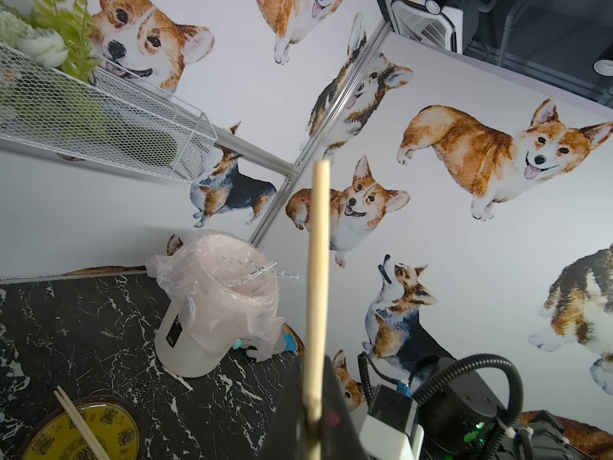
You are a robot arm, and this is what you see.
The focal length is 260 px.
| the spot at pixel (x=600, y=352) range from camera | 51.3 centimeters |
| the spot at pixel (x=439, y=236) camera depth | 69.2 centimeters |
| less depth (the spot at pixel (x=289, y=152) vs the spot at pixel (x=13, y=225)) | the spot at pixel (x=13, y=225) |
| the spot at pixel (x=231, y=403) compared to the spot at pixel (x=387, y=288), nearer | the spot at pixel (x=231, y=403) |
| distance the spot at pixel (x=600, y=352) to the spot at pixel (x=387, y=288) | 44.1 centimeters |
